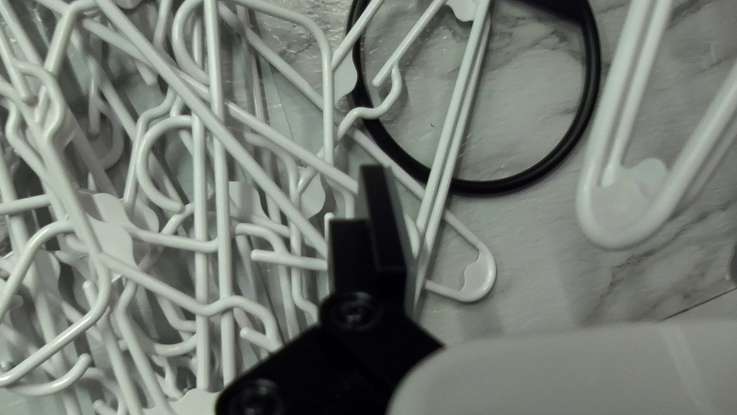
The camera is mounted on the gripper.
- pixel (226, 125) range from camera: 327 mm
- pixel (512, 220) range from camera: 385 mm
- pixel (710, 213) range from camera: 429 mm
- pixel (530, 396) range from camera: 72 mm
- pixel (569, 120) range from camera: 396 mm
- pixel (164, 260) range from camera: 310 mm
